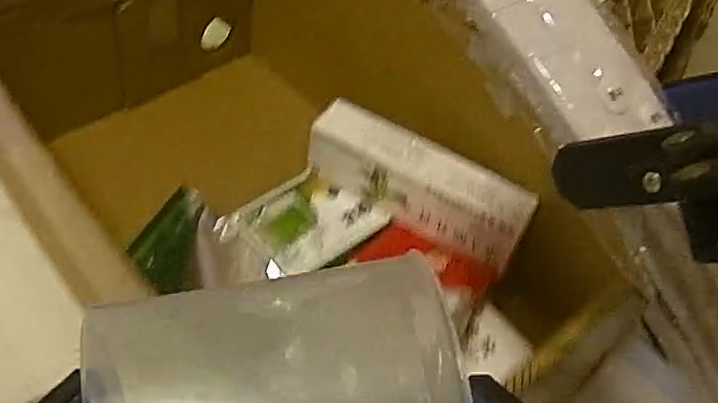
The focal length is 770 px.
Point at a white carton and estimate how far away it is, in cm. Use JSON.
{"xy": [465, 206], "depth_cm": 38.1}
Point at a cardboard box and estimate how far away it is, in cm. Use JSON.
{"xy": [104, 103], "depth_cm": 49.5}
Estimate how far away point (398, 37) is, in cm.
42.0
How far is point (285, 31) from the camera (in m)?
0.51
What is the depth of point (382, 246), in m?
0.40
